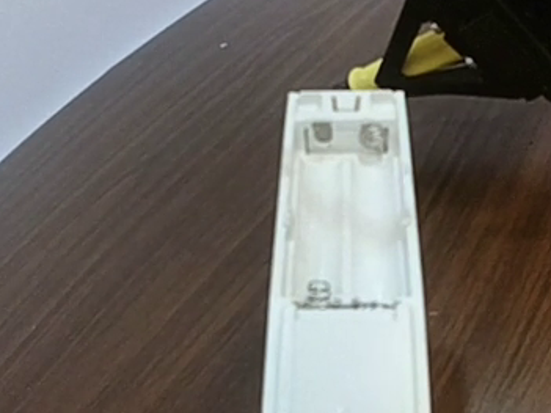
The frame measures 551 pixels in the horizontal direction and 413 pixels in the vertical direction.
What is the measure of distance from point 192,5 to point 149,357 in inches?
22.02

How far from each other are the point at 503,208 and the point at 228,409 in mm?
147

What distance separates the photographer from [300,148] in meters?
0.13

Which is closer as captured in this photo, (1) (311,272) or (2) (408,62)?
(1) (311,272)

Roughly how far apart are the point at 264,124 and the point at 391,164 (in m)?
0.24

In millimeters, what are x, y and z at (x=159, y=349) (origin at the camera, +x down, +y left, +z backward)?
(65, 55, -236)

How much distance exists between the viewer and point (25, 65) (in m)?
0.54

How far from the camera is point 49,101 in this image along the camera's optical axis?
0.57 meters

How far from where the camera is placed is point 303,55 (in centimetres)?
41.2

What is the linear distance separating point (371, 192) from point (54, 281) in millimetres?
257

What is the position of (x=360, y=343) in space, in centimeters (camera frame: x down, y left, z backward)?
(2.4, -1.5, -9.0)

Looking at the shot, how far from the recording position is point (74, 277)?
30.6cm

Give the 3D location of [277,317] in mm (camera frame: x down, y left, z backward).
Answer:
(21, 0, -97)

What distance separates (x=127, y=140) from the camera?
416mm

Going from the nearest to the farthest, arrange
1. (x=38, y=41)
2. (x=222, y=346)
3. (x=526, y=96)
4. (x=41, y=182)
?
(x=526, y=96)
(x=222, y=346)
(x=41, y=182)
(x=38, y=41)

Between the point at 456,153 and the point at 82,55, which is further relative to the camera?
the point at 82,55

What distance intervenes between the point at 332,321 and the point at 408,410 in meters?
0.02

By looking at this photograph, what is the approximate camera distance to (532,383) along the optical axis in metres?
0.16

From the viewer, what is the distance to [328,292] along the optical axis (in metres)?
0.10

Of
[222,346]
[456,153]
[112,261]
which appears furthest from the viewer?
[112,261]

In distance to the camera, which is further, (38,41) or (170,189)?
(38,41)

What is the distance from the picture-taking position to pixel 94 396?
0.752 ft
